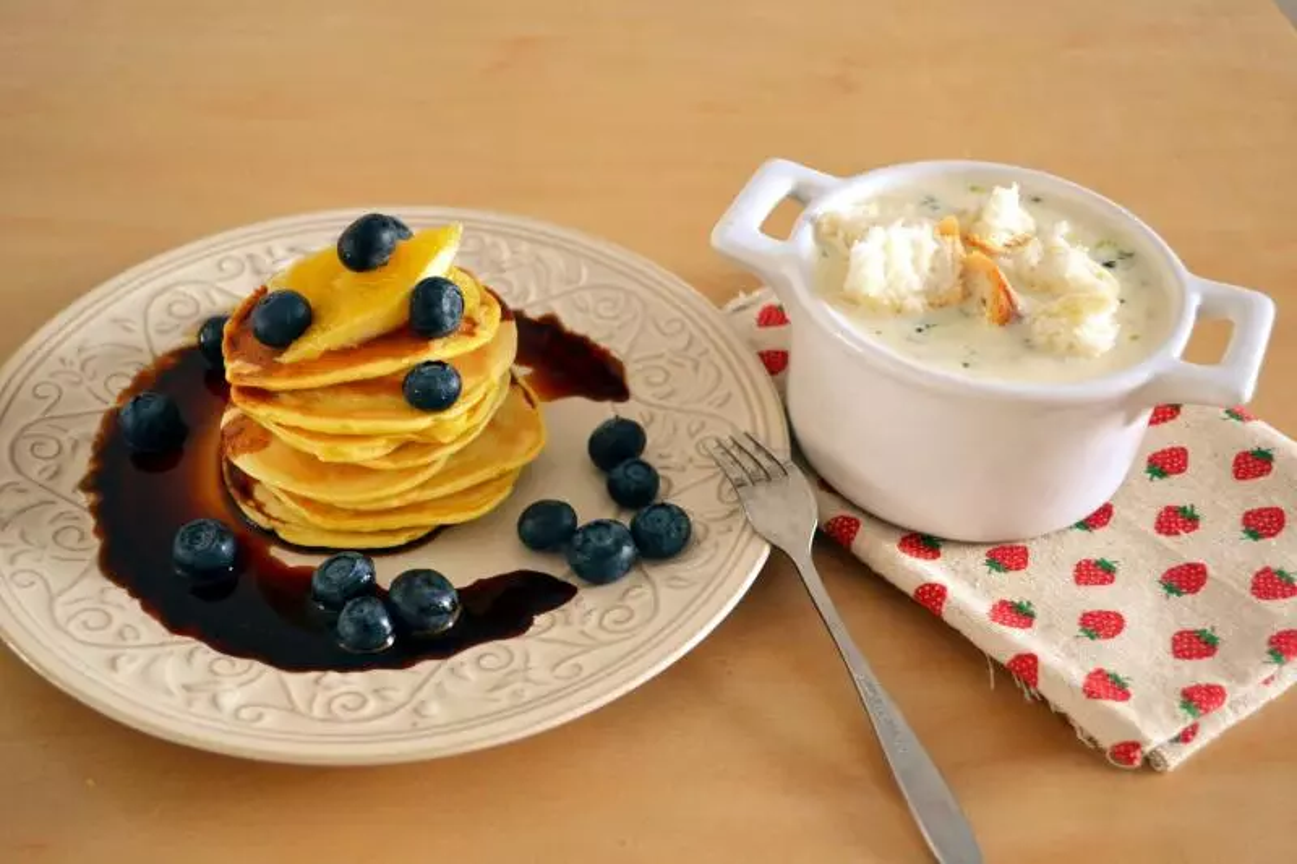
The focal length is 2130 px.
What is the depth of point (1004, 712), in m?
0.56
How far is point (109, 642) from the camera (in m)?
0.55
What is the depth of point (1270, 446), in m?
0.62
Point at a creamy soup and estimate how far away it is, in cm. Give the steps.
Pixel: (967, 313)
Edges: (821, 252), (1168, 320)
Span in pixels = √((1168 − 821)² + (320 − 252)²) = 354 px
True span ≈ 9.7 cm
Distance from the camera = focal length × true span ÷ span in pixels = 2130 × 9.7 ÷ 354 = 58.4 cm
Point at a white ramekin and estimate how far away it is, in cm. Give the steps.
Pixel: (955, 417)
Edges: (712, 242), (1247, 397)
Span in pixels = √((1247 − 712)² + (397 − 242)²) = 557 px
True span ≈ 15.2 cm
Distance from the camera = focal length × true span ÷ span in pixels = 2130 × 15.2 ÷ 557 = 58.1 cm
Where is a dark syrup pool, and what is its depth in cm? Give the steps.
Pixel: (261, 577)
Edges: (101, 548), (626, 397)
Span in pixels = √((626 − 101)² + (548 − 397)²) = 546 px
True span ≈ 15.1 cm
Distance from the camera = focal length × true span ÷ span in pixels = 2130 × 15.1 ÷ 546 = 58.9 cm
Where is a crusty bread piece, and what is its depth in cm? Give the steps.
Pixel: (905, 268)
Edges: (847, 274), (962, 261)
Span in pixels = √((962 − 847)² + (274 − 261)²) = 116 px
True span ≈ 3.2 cm
Distance from the camera = focal length × true span ÷ span in pixels = 2130 × 3.2 ÷ 116 = 58.8 cm
